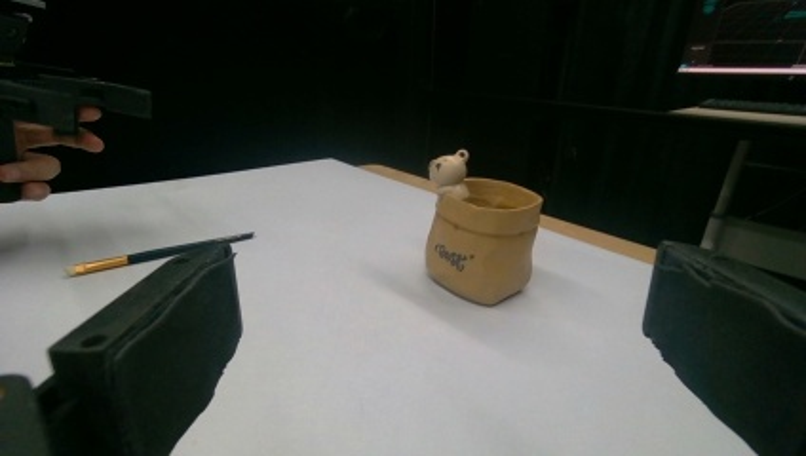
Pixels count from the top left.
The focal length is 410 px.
Is the small tan pot's width under 10 centimeters?
a. No b. Yes
b
In terms of distance to the camera, which is greater: the small tan pot or the pen?
a. the small tan pot b. the pen
b
